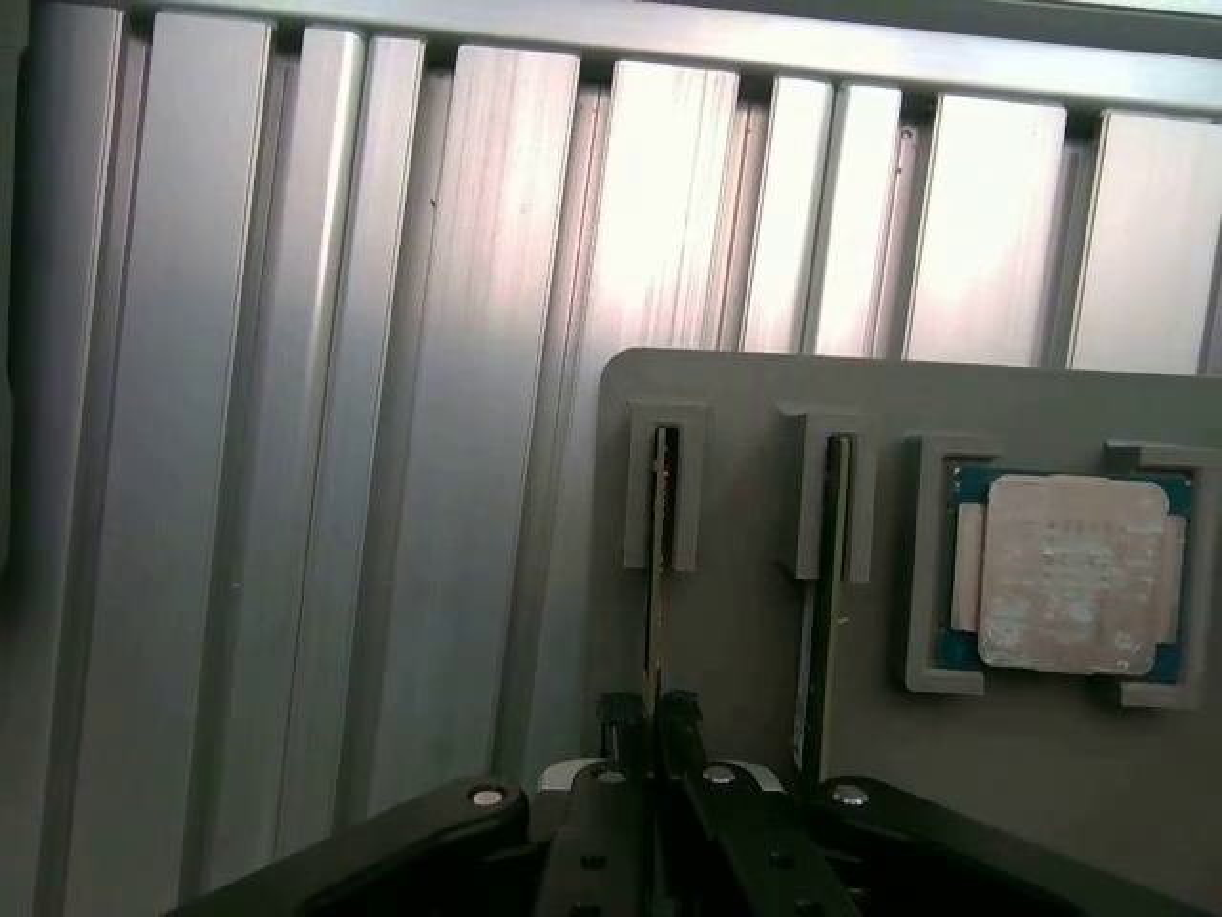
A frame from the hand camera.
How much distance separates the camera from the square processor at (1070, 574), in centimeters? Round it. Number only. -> 16
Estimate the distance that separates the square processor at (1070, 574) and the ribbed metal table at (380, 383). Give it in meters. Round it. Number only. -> 0.17
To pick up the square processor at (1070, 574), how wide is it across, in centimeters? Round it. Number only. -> 5
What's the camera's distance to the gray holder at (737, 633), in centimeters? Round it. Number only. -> 18
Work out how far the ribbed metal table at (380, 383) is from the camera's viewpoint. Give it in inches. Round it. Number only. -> 8
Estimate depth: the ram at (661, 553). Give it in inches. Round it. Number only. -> 6
